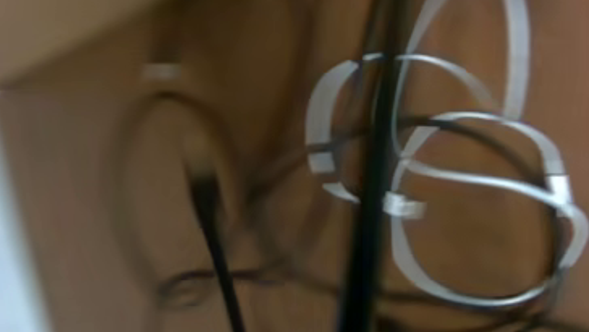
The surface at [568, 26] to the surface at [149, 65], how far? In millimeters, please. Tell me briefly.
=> Approximately 308 millimeters.
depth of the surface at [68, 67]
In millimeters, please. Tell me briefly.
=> 496 millimeters or so.
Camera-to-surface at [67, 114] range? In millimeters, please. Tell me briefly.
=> Close to 508 millimeters.
